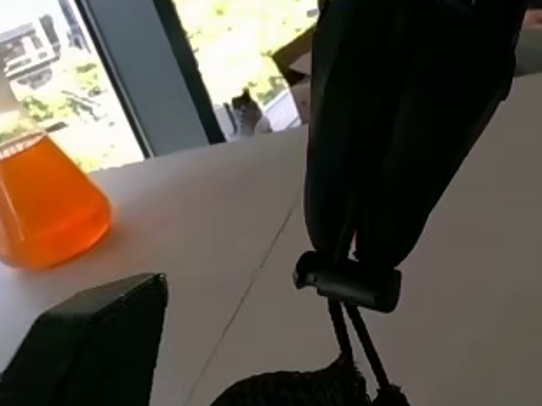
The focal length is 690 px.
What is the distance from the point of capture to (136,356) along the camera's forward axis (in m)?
0.087

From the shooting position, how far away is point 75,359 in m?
0.071

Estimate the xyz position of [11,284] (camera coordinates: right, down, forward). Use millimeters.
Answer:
(-203, 65, 546)

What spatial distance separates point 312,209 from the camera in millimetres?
115

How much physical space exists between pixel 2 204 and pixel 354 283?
18.37 inches

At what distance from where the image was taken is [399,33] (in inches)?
4.45

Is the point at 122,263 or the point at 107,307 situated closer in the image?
the point at 107,307

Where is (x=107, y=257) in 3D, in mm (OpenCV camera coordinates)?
(-125, 42, 533)

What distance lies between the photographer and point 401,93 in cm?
11.2

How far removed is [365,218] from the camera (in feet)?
0.370

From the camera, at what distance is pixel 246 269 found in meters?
0.427

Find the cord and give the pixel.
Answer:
(354, 338)

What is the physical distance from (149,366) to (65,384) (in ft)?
0.079

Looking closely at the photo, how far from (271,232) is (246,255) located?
2.9cm

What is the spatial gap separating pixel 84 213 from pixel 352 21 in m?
0.469

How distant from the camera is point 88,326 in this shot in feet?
0.248
